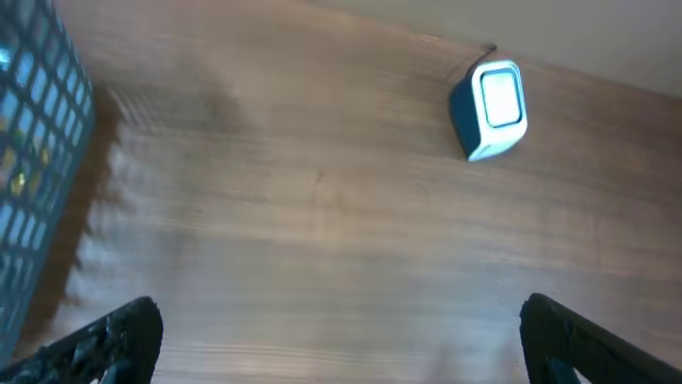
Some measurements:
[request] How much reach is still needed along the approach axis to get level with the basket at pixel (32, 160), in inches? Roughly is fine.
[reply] roughly 8 inches
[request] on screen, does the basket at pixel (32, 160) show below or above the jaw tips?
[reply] above
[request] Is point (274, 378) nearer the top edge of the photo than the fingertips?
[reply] no
